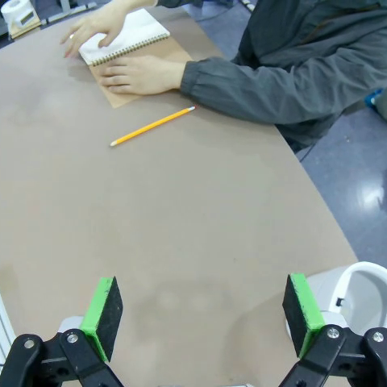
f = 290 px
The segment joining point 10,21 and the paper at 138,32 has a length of 144.6 centimetres.
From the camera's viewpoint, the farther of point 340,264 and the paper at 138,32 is the paper at 138,32.
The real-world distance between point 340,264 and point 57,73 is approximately 70.2 centimetres.
